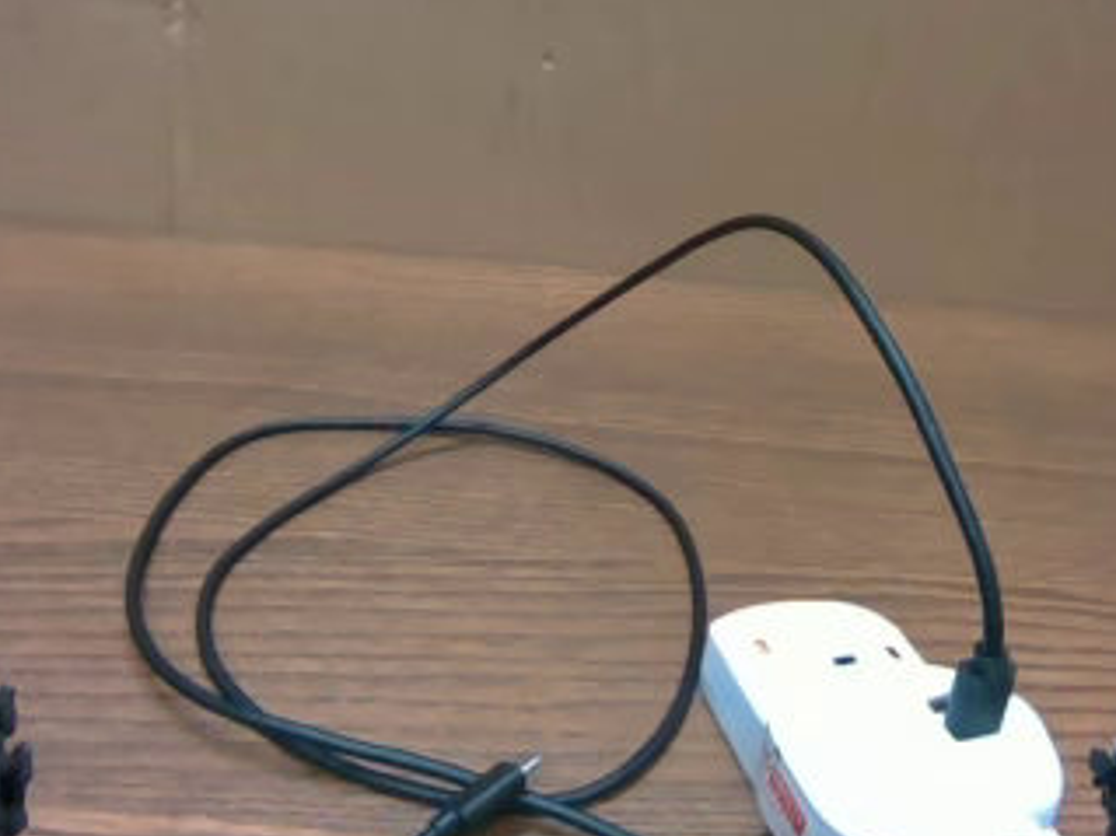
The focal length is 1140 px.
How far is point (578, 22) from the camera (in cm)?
58.3
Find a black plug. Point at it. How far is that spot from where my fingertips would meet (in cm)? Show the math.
Where the fingertips would meet: at (586, 719), depth ≈ 9.5 cm
Black plug: at (984, 687), depth ≈ 26.6 cm
Forward = object depth - fingertip depth = 26.6 - 9.5 = 17.1 cm
Right of the fingertips ≈ 9.3 cm
Down from the fingertips ≈ 5.6 cm
Straight-line distance = sqrt(forward^2 + right^2 + down^2) = sqrt(17.1^2 + 9.3^2 + 5.6^2) = 20.3 cm
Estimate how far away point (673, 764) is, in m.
0.324
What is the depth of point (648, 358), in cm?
54.7
